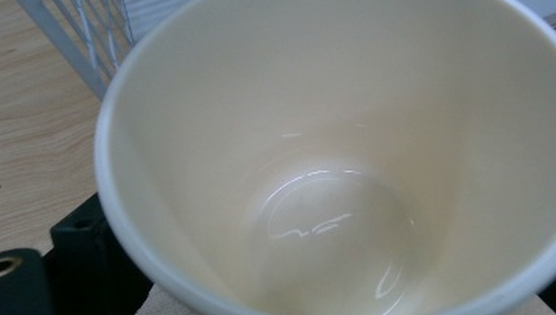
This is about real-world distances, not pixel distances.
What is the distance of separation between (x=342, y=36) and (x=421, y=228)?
69mm

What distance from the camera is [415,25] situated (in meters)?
0.090

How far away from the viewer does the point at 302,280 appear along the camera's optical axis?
4.40 inches

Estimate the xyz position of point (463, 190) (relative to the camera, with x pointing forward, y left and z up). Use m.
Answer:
(0.094, -0.053, -0.009)

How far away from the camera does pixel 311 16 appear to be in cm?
9.5

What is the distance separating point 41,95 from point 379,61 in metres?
0.197

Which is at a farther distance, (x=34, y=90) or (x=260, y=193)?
(x=34, y=90)

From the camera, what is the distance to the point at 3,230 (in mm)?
156

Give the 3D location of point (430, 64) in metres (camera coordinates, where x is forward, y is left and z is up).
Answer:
(0.093, -0.044, 0.027)

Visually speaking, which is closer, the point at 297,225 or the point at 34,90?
the point at 297,225

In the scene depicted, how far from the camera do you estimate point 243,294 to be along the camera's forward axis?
10.8cm

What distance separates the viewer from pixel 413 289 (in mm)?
102

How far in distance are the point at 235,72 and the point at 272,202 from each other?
53 millimetres

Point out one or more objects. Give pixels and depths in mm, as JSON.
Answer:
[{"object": "cream glazed ceramic mug", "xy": [356, 157], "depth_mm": 130}]

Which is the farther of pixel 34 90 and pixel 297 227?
pixel 34 90

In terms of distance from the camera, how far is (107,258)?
66 millimetres

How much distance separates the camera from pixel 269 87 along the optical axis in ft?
0.346

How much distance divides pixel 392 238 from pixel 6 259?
0.336 ft
